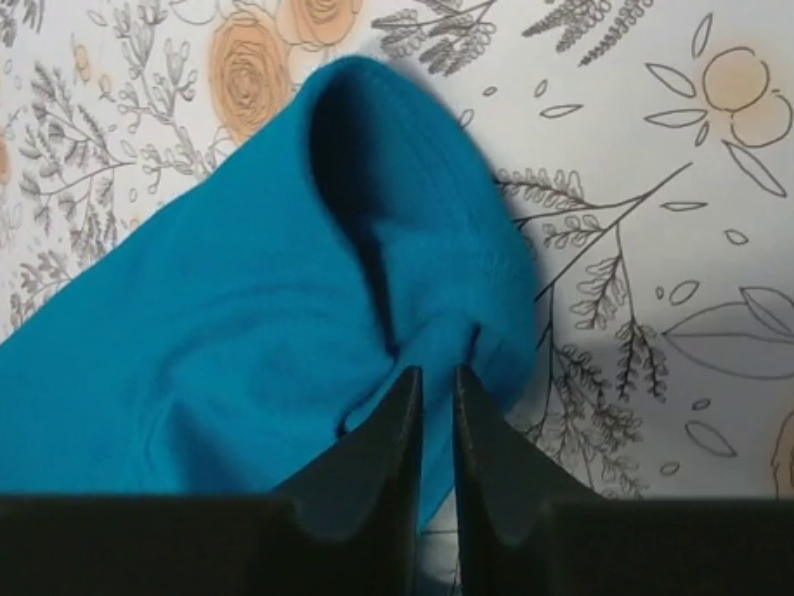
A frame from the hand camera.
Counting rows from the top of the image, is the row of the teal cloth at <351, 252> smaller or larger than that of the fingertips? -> smaller
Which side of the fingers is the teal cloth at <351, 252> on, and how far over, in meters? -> left by 0.021 meters
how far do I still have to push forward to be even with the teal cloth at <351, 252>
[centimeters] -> ~3.4 centimeters
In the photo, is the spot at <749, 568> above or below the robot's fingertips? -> below
